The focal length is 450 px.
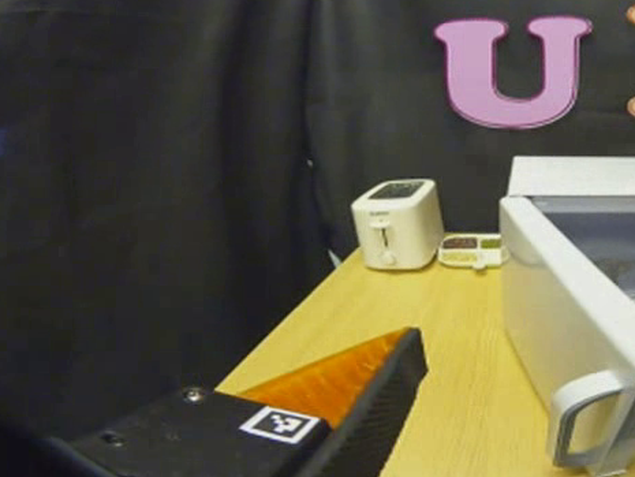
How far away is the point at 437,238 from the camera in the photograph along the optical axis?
0.811 metres

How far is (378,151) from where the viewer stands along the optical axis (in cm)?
94.0

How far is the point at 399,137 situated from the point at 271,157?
28.3cm

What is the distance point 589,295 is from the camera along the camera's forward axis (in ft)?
0.737

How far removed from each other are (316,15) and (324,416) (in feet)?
3.149

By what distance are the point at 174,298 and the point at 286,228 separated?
329 millimetres

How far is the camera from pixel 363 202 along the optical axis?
753 millimetres

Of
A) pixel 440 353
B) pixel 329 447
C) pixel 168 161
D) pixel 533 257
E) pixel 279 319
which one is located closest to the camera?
pixel 329 447

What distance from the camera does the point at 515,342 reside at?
456 millimetres

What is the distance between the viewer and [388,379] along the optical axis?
0.394ft

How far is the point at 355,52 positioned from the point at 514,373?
0.765 meters

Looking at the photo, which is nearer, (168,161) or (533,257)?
(533,257)

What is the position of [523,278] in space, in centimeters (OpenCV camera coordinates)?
(18.6, 4.5, 36.8)

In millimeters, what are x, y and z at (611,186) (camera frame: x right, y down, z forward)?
(332, -63, 409)

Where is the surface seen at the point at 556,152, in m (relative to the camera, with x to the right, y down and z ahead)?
(0.474, -0.196, 0.758)

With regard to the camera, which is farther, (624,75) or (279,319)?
(279,319)

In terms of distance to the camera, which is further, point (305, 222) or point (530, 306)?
point (305, 222)

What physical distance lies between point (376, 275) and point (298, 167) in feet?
1.190

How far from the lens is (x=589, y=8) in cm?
59.6

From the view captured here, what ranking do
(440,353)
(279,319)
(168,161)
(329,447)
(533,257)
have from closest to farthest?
(329,447) < (533,257) < (440,353) < (168,161) < (279,319)

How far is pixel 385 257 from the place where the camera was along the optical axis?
760 millimetres

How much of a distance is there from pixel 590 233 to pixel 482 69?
0.472 meters

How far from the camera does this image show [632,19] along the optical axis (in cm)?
55.9
